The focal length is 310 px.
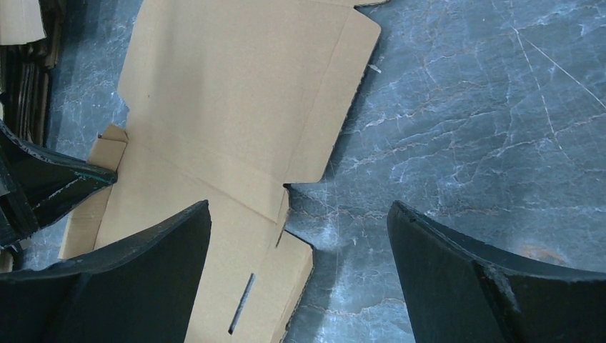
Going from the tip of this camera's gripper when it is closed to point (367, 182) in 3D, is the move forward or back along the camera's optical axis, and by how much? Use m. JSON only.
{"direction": "forward", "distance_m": 0.047}

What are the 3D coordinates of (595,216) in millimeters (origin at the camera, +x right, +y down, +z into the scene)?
(138, 21, 144)

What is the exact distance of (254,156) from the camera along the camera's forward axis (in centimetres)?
23.2

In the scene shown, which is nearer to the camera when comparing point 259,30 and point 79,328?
point 79,328

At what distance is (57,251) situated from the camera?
1.174 feet

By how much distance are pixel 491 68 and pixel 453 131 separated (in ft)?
0.129

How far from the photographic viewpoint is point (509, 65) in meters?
0.167

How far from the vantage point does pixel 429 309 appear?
101 millimetres

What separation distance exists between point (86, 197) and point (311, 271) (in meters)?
0.229

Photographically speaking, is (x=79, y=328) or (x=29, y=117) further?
(x=29, y=117)

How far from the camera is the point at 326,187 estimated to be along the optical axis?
209mm

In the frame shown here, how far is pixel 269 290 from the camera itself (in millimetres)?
216

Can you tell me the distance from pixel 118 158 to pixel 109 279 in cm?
28.4

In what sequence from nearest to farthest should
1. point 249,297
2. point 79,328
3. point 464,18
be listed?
point 79,328
point 464,18
point 249,297

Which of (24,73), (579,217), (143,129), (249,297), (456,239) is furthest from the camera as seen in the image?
(24,73)

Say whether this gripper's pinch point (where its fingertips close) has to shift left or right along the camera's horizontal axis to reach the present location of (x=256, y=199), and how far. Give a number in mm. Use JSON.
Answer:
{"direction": "left", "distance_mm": 32}

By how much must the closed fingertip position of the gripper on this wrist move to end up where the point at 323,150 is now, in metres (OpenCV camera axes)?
(0.016, -0.032, 0.059)

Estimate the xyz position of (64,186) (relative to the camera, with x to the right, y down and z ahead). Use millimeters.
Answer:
(-207, 12, 267)

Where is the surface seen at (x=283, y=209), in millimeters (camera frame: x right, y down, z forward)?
(-13, 26, 221)

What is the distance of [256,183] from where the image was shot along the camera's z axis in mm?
231

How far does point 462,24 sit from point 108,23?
378 mm

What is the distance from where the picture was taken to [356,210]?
0.198 metres

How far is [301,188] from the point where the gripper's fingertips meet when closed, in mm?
68

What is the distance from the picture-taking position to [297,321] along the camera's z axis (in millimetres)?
208

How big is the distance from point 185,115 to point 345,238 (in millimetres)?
174

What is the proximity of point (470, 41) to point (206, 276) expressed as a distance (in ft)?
0.805

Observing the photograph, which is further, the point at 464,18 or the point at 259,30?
the point at 259,30
